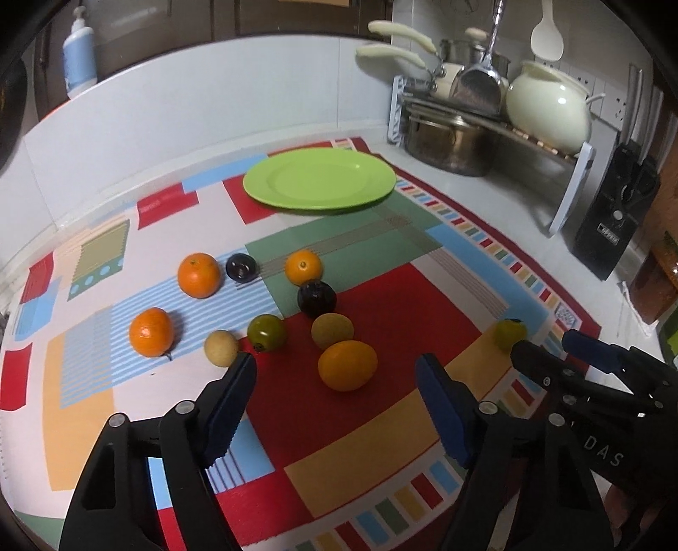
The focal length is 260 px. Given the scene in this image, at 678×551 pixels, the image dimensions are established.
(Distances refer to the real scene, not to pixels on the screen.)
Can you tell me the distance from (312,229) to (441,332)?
0.570 ft

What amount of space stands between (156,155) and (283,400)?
0.42m

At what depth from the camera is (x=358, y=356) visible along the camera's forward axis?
0.15m

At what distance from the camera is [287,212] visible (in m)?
0.31

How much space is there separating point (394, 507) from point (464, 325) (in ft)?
0.50

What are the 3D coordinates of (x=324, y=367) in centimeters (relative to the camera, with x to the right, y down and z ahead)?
(-0.7, 4.8, 15.1)

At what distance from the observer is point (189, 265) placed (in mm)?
195

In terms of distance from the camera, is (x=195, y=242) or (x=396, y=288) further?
(x=195, y=242)

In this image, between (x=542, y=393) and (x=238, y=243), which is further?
(x=238, y=243)

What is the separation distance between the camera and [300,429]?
0.476 feet

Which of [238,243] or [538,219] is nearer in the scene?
[238,243]

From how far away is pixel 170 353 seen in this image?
0.572 ft

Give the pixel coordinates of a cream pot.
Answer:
(548, 112)

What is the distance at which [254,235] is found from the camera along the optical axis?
0.901 ft

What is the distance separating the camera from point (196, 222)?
11.75 inches

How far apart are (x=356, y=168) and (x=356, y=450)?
383mm

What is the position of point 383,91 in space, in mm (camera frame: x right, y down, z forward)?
(101, -420, 437)

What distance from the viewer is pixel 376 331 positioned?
0.645 ft

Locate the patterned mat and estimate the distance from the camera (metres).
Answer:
[381, 474], 0.125 metres
